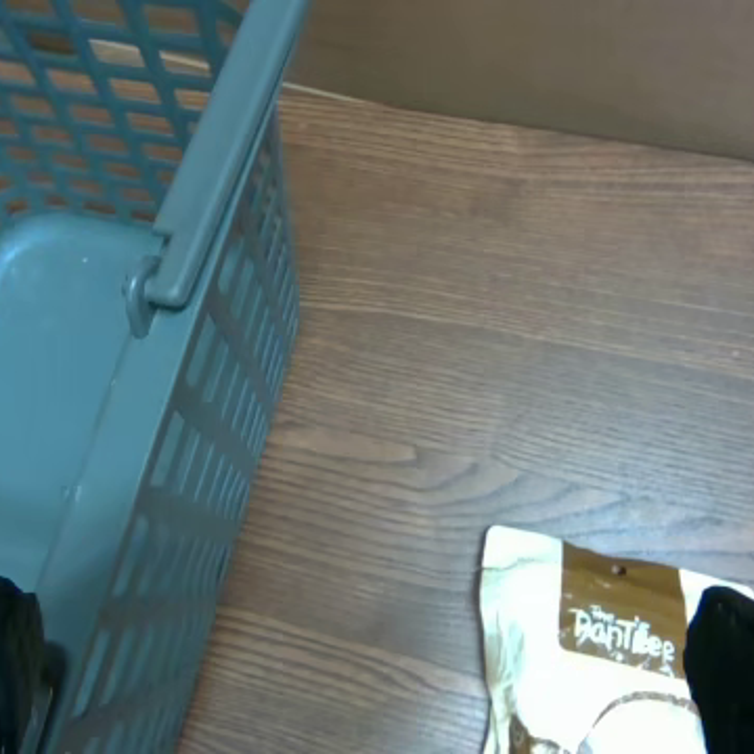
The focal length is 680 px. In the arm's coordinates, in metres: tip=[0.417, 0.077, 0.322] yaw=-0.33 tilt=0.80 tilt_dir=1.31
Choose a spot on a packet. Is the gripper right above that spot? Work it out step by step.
Packet: at (585, 610)
Spot straight below the gripper: (390, 620)
Gap right in the picture ≈ 0.107 m
Gap up in the picture ≈ 0.005 m
Picture right, in the arm's axes = (cos(yaw), sin(yaw)) = (cos(-0.33), sin(-0.33)) = (0.946, -0.324)
Picture up, in the arm's axes = (-sin(yaw), cos(yaw)) = (0.324, 0.946)
Move = gap right × picture right + gap up × picture up = 0.107 × (0.946, -0.324) + 0.005 × (0.324, 0.946) = (0.103, -0.030) m
Goal = tip + move = (0.417, 0.077) + (0.103, -0.030) = (0.520, 0.047) m
Length of the move = √(0.103² + (-0.030)²) = 0.107 m
Lined up (within 0.02 m)? 0.107 ≥ 0.02, so no
